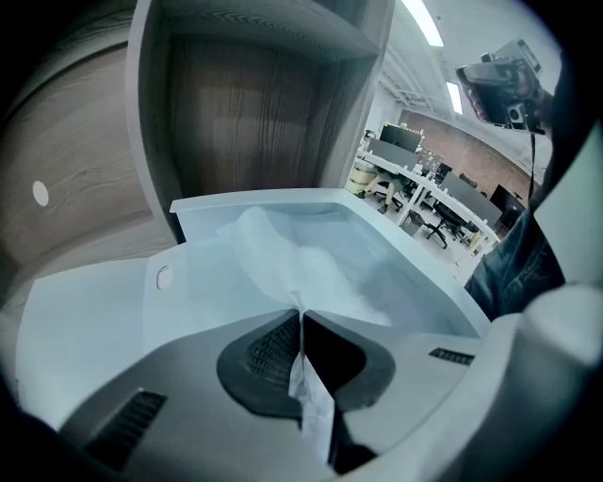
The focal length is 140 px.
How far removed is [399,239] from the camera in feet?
0.457

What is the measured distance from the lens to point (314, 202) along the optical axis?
164 mm

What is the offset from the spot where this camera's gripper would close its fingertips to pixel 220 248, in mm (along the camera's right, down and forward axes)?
(-99, -45, 38)

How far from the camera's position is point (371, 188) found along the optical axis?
238.7 cm

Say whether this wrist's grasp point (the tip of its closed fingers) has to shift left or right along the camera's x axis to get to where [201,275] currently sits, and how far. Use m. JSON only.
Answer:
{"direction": "left", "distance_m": 0.114}

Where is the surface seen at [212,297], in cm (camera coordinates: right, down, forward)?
(-8.8, 5.7, 12.3)

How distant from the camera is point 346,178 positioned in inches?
8.69

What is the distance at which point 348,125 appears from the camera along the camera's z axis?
0.174 metres

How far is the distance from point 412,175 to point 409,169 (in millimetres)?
106

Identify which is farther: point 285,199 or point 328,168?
point 328,168

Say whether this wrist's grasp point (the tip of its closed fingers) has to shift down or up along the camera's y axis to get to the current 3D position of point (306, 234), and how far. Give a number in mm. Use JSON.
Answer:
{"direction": "up", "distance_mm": 60}

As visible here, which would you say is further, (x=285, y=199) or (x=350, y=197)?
(x=350, y=197)

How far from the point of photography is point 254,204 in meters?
0.145

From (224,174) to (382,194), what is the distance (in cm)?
292.3

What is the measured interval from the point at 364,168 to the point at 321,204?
2.505 m

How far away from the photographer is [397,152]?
1533mm

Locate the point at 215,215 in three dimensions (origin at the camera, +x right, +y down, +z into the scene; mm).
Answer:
(-86, -26, 130)

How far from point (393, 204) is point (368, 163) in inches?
38.29

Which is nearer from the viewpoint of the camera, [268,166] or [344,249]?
[344,249]

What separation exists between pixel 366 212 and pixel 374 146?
237.6cm

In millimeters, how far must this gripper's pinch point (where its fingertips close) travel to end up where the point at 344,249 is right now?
79

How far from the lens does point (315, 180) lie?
273mm

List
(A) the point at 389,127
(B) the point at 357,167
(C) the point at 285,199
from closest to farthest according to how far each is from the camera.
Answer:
(C) the point at 285,199 → (A) the point at 389,127 → (B) the point at 357,167

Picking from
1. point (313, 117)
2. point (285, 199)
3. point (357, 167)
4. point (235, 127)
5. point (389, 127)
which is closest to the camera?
point (285, 199)

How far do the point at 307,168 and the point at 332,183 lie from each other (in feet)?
0.258

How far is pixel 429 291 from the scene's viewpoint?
0.117 metres

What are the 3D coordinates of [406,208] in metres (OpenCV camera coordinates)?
(1.483, -0.455, 1.701)
